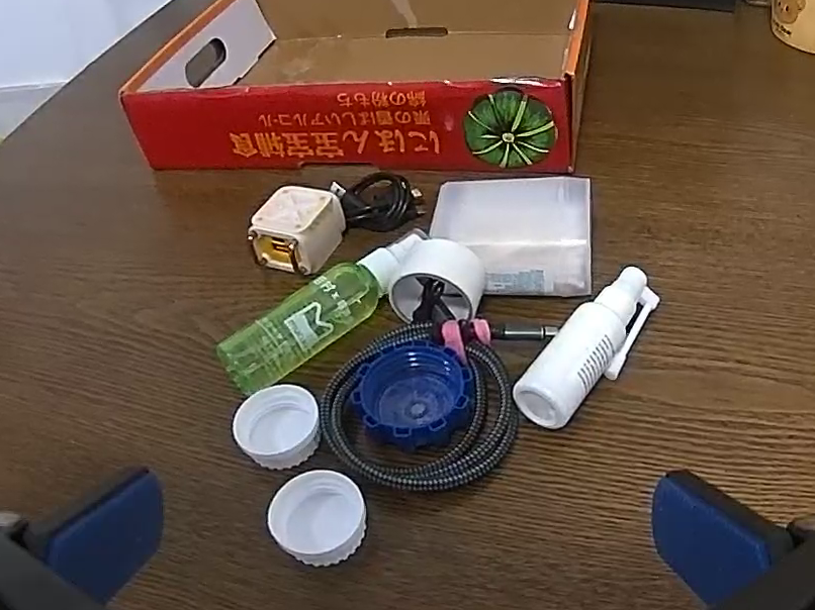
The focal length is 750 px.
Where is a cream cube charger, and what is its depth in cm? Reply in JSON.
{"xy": [293, 226], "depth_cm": 42.3}
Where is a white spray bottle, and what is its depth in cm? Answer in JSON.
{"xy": [576, 352], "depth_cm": 33.3}
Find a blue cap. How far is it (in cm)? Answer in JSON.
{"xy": [415, 403], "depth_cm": 33.9}
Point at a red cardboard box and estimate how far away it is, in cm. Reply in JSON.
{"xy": [349, 140], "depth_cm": 49.6}
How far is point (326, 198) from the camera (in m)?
0.439
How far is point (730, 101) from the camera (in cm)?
51.6
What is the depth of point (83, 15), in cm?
105.2
